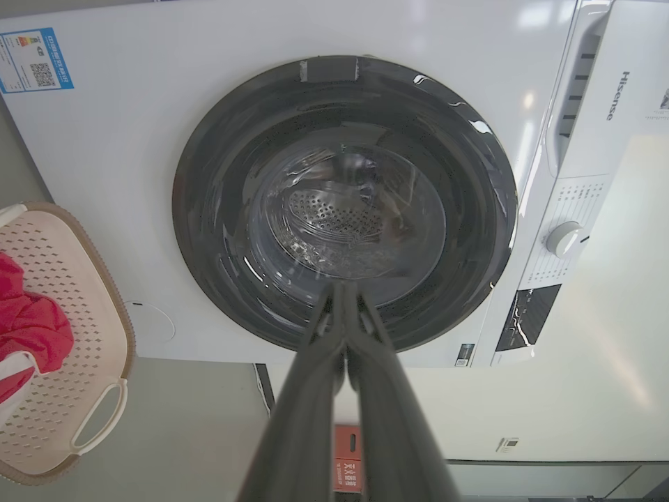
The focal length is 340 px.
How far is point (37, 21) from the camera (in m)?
0.379
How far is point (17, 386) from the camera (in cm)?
40.3
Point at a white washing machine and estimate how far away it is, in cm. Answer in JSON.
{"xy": [292, 143], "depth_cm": 43.4}
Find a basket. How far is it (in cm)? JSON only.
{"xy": [32, 452], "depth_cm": 39.4}
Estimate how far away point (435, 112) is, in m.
0.378
